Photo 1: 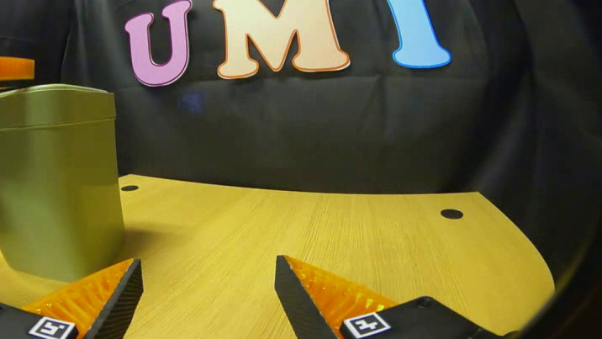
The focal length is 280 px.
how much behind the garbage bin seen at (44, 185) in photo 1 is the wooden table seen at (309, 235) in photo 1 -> 0.310 metres
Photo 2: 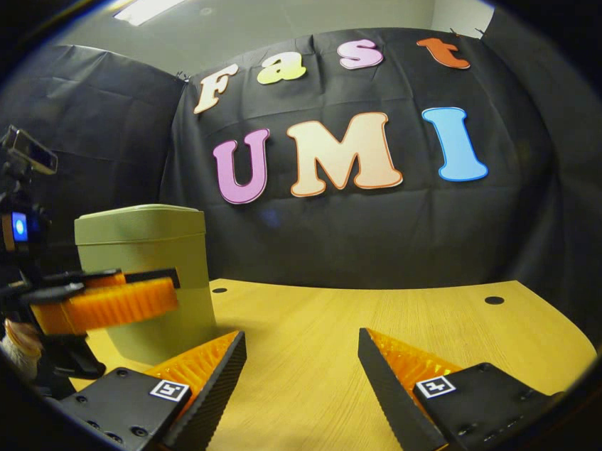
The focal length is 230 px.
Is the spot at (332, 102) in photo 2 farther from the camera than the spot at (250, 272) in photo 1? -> yes
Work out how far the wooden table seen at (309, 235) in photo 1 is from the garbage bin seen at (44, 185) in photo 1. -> 0.447 metres
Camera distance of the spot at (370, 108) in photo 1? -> 0.663 metres
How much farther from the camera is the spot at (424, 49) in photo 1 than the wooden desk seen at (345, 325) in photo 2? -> 0.127 metres
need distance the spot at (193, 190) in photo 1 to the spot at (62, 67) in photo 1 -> 0.829 metres
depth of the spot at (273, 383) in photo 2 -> 0.263 metres
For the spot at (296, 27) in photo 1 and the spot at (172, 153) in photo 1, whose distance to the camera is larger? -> the spot at (172, 153) in photo 1
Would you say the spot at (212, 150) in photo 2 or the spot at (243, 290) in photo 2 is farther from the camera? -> the spot at (212, 150) in photo 2
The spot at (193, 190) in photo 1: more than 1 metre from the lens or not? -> no
